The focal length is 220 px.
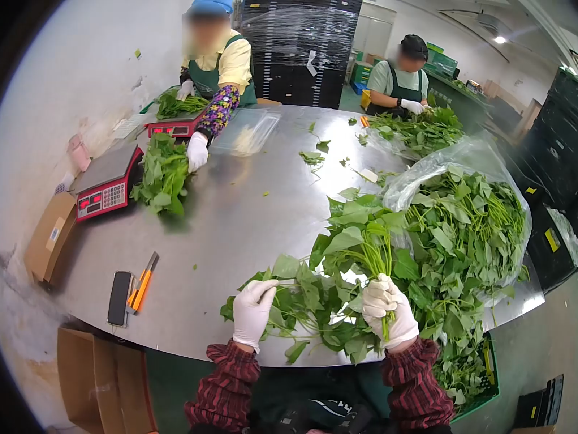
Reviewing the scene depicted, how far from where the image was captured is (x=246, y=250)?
0.60 meters

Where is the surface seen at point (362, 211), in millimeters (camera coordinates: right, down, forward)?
(125, -10, 365)

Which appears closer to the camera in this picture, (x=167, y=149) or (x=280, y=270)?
(x=280, y=270)

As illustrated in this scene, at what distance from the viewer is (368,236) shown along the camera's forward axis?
38.3 centimetres

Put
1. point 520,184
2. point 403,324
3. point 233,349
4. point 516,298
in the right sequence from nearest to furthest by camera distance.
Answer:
point 403,324 → point 233,349 → point 516,298 → point 520,184

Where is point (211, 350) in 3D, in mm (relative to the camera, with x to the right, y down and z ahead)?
(-148, 235, 330)

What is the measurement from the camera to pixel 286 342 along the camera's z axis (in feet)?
1.50

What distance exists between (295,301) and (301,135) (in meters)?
0.74

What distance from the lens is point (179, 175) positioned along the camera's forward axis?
2.136 ft

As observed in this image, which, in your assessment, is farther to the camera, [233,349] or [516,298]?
[516,298]

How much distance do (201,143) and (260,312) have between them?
0.63 m

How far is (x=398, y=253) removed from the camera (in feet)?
1.66

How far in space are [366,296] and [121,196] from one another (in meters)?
0.86

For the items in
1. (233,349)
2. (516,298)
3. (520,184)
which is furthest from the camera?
(520,184)

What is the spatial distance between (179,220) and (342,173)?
0.62 meters

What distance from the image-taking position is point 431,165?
0.56 m

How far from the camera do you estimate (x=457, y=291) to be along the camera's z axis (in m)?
0.44

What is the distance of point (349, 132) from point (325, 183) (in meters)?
0.45

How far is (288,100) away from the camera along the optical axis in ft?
7.78

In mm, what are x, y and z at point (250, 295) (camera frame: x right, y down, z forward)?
(-67, 130, 354)

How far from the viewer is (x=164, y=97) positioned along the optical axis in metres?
0.86

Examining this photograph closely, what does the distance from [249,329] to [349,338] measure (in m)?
0.24
